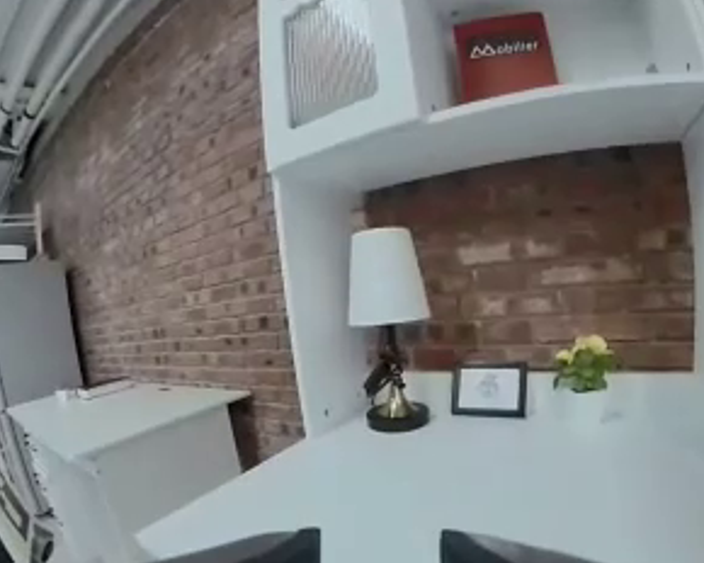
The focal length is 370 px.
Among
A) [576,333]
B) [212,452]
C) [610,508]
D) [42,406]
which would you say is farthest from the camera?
[42,406]

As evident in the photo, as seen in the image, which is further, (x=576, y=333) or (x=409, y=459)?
(x=576, y=333)

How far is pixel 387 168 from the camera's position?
721 mm

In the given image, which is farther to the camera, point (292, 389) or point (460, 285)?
point (292, 389)

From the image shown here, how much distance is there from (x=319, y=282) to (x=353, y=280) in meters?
0.085

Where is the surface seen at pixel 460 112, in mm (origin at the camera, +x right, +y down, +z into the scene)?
(147, -242, 496)

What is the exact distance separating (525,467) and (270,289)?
0.883 m

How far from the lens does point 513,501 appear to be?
1.203 feet

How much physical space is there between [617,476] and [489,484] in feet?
0.580

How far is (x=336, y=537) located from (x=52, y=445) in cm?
98.5

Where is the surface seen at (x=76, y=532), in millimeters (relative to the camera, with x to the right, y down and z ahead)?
(-1170, 966, 1101)

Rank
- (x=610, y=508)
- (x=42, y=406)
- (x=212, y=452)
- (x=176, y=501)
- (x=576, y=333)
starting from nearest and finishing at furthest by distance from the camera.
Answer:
(x=610, y=508)
(x=576, y=333)
(x=176, y=501)
(x=212, y=452)
(x=42, y=406)

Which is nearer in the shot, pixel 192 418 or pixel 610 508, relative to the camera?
pixel 610 508

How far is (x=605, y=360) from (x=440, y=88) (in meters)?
0.541

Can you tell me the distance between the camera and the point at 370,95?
55.7cm

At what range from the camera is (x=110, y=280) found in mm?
1778

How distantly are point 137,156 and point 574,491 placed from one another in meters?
1.936

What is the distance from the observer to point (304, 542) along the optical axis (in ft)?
0.278

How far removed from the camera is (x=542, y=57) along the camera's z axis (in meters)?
0.581

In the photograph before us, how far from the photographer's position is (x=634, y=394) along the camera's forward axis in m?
0.541

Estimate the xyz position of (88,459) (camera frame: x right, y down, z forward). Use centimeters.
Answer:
(-68.1, 42.0, 75.7)

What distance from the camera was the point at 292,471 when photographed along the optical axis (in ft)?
1.744

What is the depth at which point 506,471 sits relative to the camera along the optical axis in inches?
17.34
